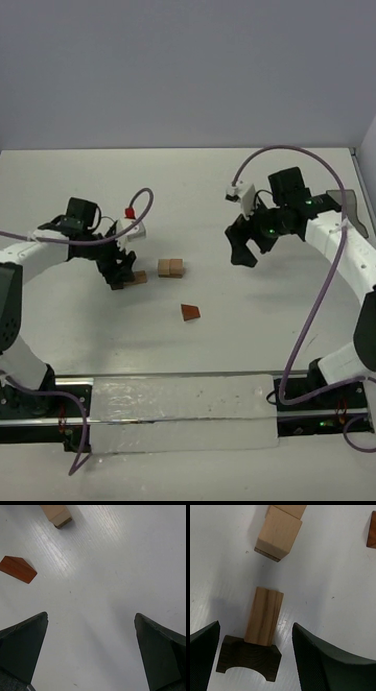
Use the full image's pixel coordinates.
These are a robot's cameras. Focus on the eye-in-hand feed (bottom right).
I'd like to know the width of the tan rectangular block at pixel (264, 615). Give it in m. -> ~0.030 meters.
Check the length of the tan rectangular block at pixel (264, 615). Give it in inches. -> ~2.3 inches.
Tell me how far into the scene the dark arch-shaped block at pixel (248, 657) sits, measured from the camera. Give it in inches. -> ~6.7 inches.
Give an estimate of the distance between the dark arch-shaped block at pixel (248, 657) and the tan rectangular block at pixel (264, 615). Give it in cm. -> ~4.6 centimeters.
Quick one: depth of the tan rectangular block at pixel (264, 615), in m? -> ~0.170 meters.
